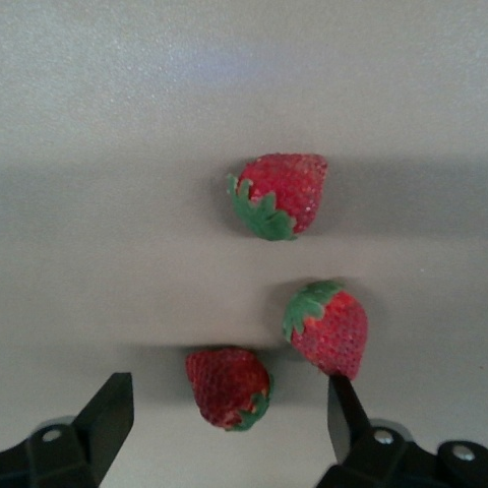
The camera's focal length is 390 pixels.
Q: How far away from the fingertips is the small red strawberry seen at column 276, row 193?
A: Around 86 mm to the small red strawberry seen at column 276, row 193.
